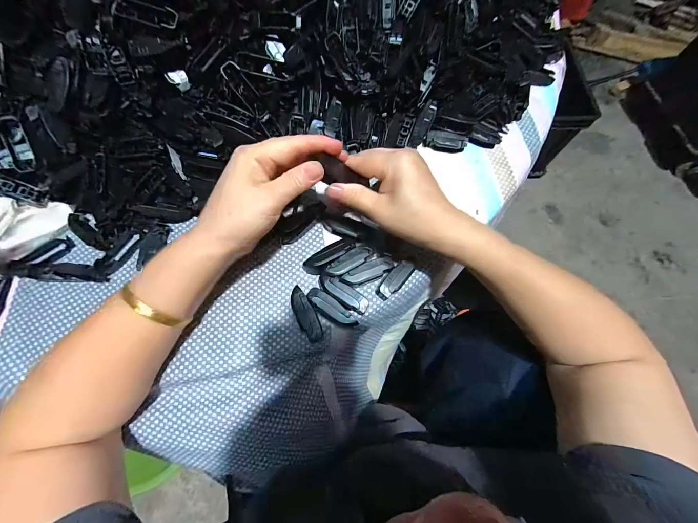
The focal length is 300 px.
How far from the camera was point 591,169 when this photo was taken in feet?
4.81

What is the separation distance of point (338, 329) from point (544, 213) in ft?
4.41

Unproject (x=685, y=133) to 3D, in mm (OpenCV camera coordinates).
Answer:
(1464, -558, 1288)

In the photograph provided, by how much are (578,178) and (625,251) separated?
0.46 m

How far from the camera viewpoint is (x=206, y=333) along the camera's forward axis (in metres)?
0.28

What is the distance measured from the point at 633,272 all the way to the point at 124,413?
5.393ft

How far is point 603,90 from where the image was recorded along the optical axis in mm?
1642

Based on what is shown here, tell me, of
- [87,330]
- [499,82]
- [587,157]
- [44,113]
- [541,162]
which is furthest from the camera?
[587,157]

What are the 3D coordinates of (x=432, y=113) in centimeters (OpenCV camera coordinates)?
(9.6, -17.0, 34.0)

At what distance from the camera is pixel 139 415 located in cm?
27.8

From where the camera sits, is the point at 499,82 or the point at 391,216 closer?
the point at 391,216

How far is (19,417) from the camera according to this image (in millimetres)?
206

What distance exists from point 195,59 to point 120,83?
71 millimetres

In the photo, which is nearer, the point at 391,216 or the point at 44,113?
the point at 391,216

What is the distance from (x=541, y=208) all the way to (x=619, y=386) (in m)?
1.26

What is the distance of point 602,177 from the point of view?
1.48 metres

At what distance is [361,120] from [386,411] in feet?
1.29

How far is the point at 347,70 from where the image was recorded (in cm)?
32.1

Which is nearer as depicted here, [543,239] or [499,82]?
[499,82]

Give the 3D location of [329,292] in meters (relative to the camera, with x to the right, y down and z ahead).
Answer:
(-0.018, 0.030, 0.282)

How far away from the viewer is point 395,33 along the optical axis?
328 millimetres

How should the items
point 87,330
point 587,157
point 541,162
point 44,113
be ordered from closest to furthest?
1. point 87,330
2. point 44,113
3. point 541,162
4. point 587,157

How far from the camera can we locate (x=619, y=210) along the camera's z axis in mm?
1271
